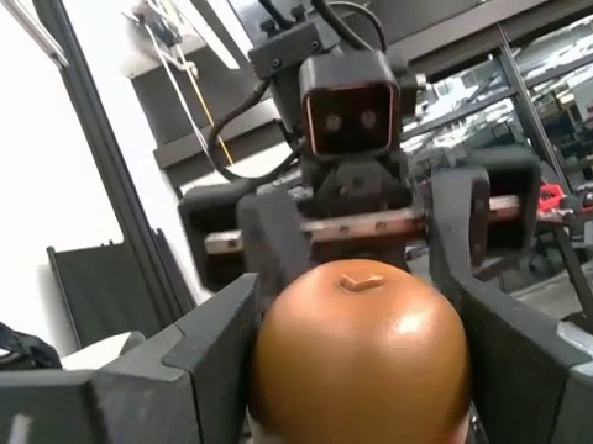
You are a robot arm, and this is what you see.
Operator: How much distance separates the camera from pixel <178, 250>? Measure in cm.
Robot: Pixel <178, 250> sits about 354.7 cm away.
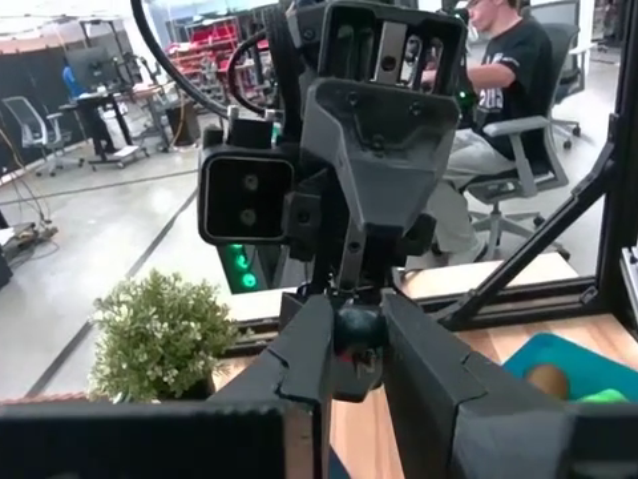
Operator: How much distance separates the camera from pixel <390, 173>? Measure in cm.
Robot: Pixel <390, 173> sits about 16.0 cm away.
